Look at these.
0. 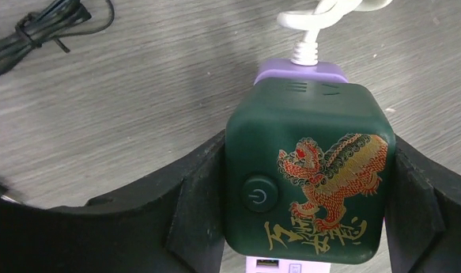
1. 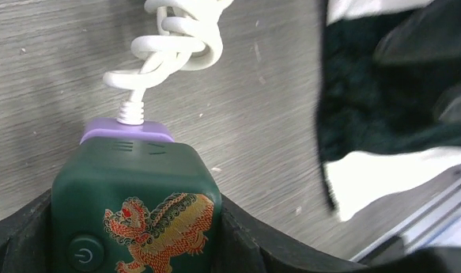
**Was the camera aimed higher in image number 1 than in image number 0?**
yes

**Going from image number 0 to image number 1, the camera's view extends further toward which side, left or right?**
right

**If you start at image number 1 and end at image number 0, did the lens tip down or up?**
down

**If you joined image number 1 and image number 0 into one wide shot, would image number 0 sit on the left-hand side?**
yes

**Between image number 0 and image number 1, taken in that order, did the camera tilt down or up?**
up

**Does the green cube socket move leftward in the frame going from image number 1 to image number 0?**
no

